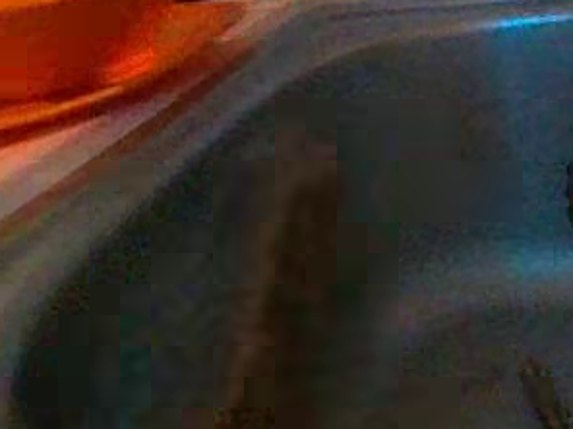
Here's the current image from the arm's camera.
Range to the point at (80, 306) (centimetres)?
Depth: 24.5 cm.
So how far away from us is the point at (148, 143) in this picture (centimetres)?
Roughly 32.5 cm from the viewpoint.
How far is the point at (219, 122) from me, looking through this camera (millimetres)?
It's 340 mm away.
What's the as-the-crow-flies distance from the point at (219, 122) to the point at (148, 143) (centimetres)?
About 3.3 cm apart.
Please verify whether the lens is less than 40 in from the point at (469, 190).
Yes.
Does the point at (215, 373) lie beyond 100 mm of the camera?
No.
